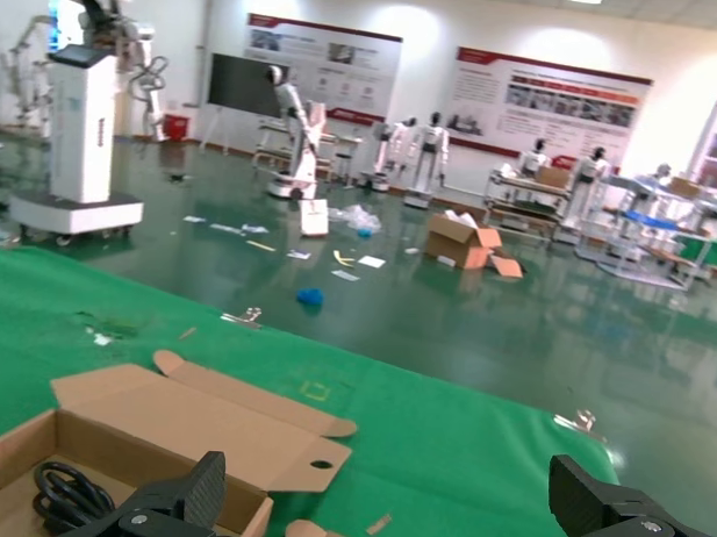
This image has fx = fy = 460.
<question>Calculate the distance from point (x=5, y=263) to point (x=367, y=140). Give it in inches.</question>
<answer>240 in</answer>
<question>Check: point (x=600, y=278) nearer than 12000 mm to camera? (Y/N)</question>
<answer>Y</answer>
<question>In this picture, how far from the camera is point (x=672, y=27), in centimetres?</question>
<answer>520 cm</answer>
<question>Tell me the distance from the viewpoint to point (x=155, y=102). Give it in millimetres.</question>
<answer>2956 mm</answer>
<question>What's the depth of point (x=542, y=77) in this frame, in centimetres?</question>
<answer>574 cm</answer>
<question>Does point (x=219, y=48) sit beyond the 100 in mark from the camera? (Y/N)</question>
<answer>Y</answer>
